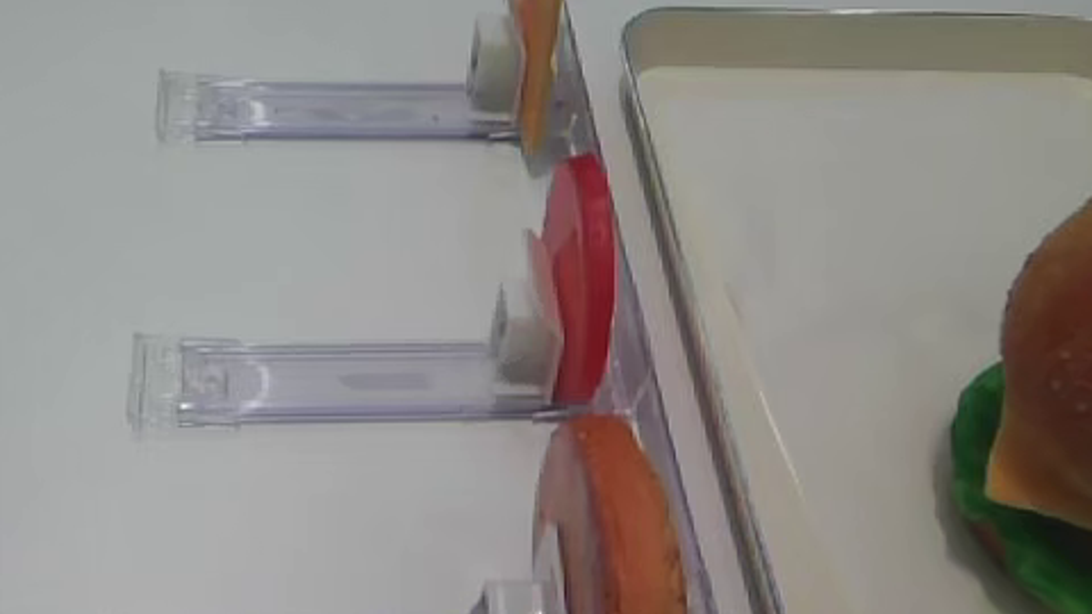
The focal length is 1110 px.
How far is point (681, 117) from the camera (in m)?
0.490
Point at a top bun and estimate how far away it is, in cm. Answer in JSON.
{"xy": [1072, 446], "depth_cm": 29.9}
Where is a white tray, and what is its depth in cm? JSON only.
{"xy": [861, 173], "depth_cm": 46.7}
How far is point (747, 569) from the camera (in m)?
0.353
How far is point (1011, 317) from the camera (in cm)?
33.6
